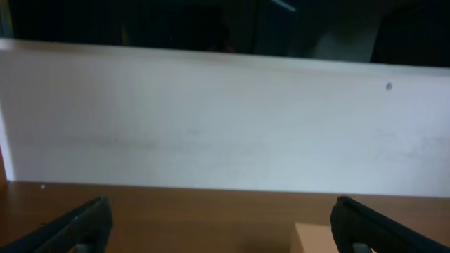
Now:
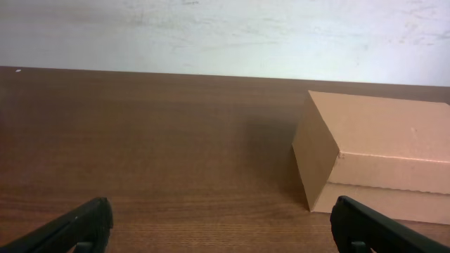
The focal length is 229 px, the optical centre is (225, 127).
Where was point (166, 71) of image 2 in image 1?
[174, 185]
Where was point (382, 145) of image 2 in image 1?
out of view
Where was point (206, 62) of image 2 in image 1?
[209, 177]
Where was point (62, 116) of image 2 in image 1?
hidden
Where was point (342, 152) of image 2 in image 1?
out of view
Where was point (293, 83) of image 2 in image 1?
[287, 196]
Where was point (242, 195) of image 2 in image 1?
out of view
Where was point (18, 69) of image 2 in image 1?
[43, 185]
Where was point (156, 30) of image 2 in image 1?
[168, 152]
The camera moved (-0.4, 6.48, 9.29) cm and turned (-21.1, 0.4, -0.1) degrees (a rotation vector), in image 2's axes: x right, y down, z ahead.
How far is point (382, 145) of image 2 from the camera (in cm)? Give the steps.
Match in image 1: out of view, so can't triangulate
Depth by eye ≈ 23.8 cm
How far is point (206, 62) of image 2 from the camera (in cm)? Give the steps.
Match in image 1: (209, 177)
Lens distortion: small
With the camera's turn undone = (209, 177) rotated by (21.1, -0.4, 0.1) degrees = (208, 92)
Shift in y = 92 - 62 = 30 px
Pixels from centre = 92 - 127 = -35 px
Depth = (focal length * move down - pixels from centre * move ahead) / shift = (229 * 6.48 - (-35) * 9.29) / 30 = (1483.92 - (-325.15)) / 30 = 1809.07 / 30 = 60.3 cm
